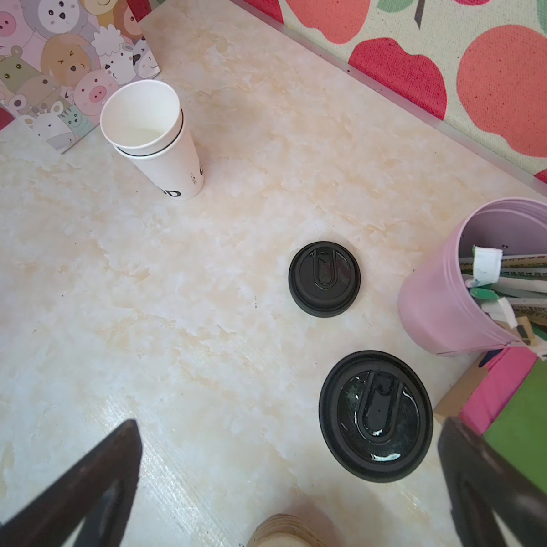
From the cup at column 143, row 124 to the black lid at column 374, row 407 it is 37 cm.
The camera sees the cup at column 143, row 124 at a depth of 36 cm.
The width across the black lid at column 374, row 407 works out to 8 cm.
